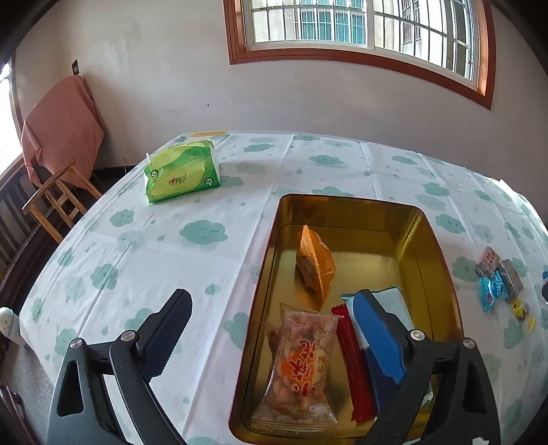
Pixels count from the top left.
Would `dist(the green pack) > dist(the orange snack packet at <314, 260>)` evaluate to true, with dist measured from the camera?

yes

The green pack lands on which side, right or left, if the image is flipped top-to-bottom?

left

Suppose a person claims the orange snack packet at <314, 260> is farther from the lens than the green pack. Is that person wrong or right?

wrong

If this shot were printed on clear film and looked at from the back, would the green pack appear on the right or left of the orange snack packet at <314, 260>?

right

A snug case is made for the green pack and another for the orange snack packet at <314, 260>. Which case should the gripper reach for to store the green pack, the bigger box or the smaller box?

the bigger box

